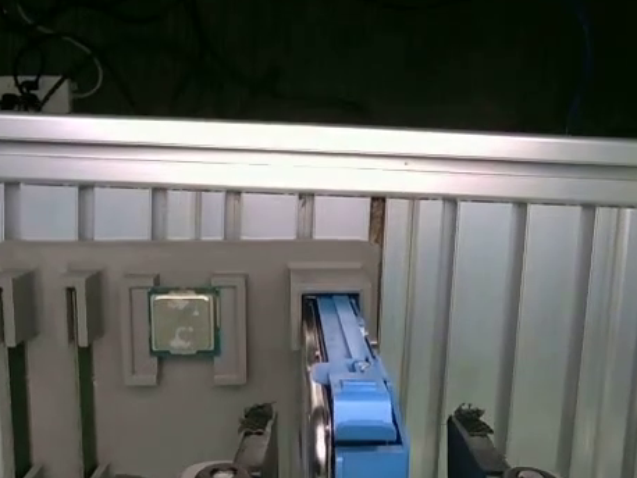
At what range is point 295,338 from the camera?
289 mm

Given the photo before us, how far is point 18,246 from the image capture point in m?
0.29

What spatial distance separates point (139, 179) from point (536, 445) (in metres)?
0.28

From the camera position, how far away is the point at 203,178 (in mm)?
298

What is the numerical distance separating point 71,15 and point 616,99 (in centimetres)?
112.7

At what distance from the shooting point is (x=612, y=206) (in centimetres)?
31.2

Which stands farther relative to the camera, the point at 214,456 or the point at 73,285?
the point at 214,456

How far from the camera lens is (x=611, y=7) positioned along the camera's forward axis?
3.584 ft

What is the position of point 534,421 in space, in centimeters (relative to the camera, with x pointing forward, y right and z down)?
(33.0, 12.8, 10.8)

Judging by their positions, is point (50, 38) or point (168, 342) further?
point (50, 38)

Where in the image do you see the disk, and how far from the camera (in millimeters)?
[355, 418], 156 millimeters

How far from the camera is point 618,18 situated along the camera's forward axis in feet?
3.60

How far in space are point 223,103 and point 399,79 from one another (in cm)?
36.1

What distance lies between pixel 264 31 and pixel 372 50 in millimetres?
218

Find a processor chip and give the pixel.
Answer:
[184, 321]

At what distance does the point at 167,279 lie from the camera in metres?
0.29

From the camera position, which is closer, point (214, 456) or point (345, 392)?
point (345, 392)

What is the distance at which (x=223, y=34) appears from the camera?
107.5 centimetres

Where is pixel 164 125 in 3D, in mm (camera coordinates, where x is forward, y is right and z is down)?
(292, -82, -61)

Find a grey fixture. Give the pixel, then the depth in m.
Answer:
[66,271], 0.289 m
